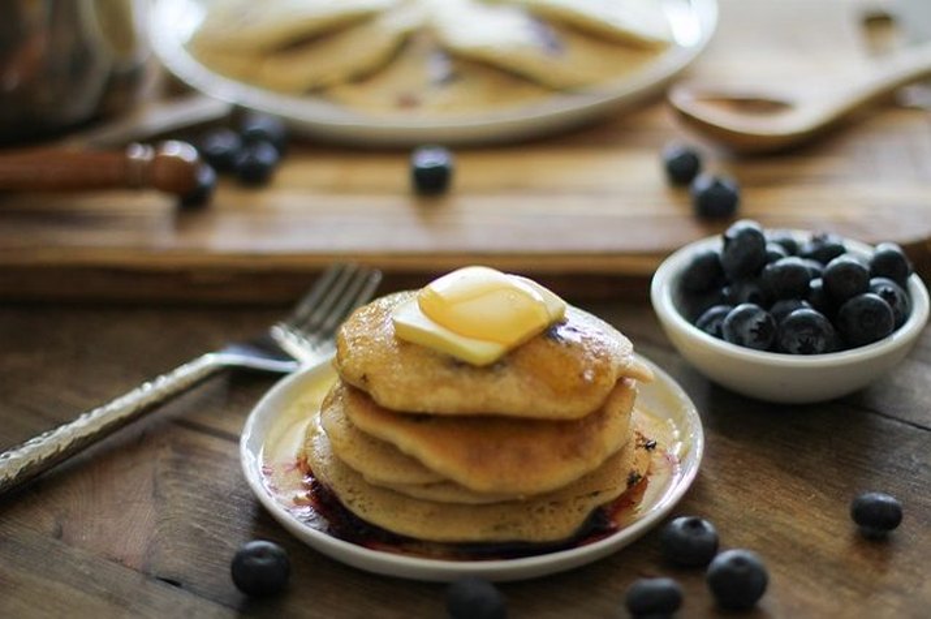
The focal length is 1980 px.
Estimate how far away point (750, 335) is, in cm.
54.7
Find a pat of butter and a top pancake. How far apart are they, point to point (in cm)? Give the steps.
Pat of butter: at (477, 314), depth ≈ 49.1 cm
Top pancake: at (494, 387), depth ≈ 48.1 cm
Gap in the image plane ≈ 1.8 cm
Depth gap = 49.1 − 48.1 = 1.0 cm
Total distance = √(gap in the image plane² + depth gap²) = √(1.8² + 1.0²) = 2.1 cm
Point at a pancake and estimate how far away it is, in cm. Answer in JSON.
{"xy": [474, 516], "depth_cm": 49.0}
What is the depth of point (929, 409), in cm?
56.3
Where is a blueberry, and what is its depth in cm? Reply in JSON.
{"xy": [806, 332], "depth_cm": 54.3}
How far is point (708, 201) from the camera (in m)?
0.653
